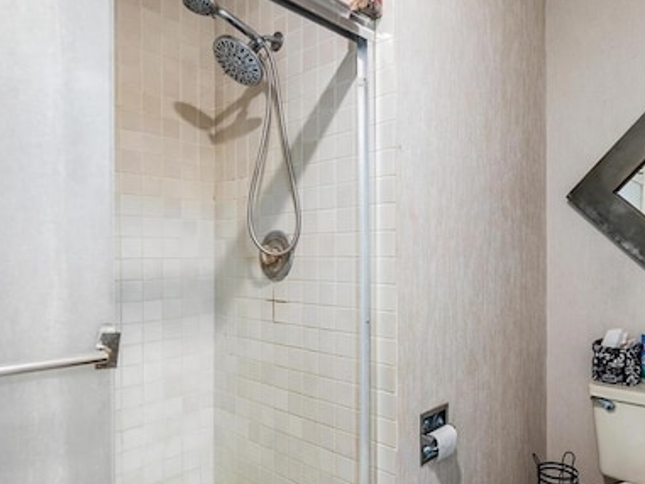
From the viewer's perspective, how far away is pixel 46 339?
80 cm

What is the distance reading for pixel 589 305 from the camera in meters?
1.86

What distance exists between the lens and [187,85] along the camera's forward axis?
1.93m

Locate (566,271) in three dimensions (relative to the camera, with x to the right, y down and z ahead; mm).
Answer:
(1053, 131, 1949)

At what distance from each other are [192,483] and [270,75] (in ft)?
5.19

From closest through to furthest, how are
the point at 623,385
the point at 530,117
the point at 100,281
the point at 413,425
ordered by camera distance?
1. the point at 100,281
2. the point at 413,425
3. the point at 623,385
4. the point at 530,117

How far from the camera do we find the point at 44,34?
82 centimetres

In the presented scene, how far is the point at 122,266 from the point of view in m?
1.75

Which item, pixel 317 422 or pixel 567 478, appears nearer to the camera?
pixel 317 422

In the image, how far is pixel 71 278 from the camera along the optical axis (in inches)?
32.7

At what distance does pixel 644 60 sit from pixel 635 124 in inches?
9.8

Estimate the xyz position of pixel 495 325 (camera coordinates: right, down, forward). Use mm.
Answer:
(643, 314, 1684)

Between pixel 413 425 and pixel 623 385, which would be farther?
pixel 623 385

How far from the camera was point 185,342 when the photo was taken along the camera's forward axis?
1885mm

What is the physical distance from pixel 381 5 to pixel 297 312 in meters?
0.97

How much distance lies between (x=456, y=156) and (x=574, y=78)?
0.87m

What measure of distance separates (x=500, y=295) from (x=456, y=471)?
25.3 inches

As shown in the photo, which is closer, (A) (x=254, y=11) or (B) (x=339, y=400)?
(B) (x=339, y=400)

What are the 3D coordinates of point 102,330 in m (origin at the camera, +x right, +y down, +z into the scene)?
(-0.39, 0.16, 0.86)

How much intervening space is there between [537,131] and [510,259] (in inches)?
23.9

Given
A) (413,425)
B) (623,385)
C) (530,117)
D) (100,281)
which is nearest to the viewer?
(100,281)

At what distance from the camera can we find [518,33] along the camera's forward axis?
1.87 meters

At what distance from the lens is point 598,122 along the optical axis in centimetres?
189
